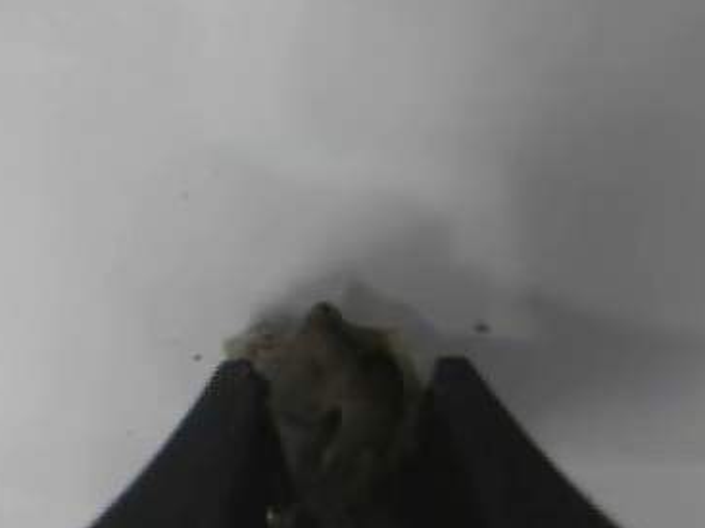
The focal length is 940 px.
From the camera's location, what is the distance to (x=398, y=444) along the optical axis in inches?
4.35

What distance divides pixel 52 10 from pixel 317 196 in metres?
0.04

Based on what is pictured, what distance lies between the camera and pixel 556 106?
0.362 feet

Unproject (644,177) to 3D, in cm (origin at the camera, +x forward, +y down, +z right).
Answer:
(11.3, -1.0, 3.5)

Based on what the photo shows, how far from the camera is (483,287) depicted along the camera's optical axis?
0.409 ft

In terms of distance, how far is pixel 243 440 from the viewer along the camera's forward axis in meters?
0.10

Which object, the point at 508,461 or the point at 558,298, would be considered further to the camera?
the point at 558,298

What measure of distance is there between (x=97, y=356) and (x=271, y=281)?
1.25 inches

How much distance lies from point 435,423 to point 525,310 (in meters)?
0.03

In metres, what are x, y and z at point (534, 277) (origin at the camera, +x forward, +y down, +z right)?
(0.123, 0.002, 0.024)

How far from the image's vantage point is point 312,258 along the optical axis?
0.13 metres

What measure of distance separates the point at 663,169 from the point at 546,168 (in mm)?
14

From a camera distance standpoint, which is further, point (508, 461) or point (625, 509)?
point (625, 509)

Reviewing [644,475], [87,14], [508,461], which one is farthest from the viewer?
[644,475]

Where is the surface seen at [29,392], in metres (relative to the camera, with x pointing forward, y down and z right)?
(0.148, 0.020, -0.050)

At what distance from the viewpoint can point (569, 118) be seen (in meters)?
0.11

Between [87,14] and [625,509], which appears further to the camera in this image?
[625,509]

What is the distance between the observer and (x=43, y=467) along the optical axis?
15.6 centimetres

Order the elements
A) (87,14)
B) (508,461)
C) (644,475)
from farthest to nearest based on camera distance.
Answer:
(644,475) > (87,14) > (508,461)

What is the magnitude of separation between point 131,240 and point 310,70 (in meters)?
0.04

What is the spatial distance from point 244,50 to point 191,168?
0.060 feet

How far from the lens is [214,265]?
0.427ft

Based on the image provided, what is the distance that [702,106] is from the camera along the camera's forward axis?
10.8cm
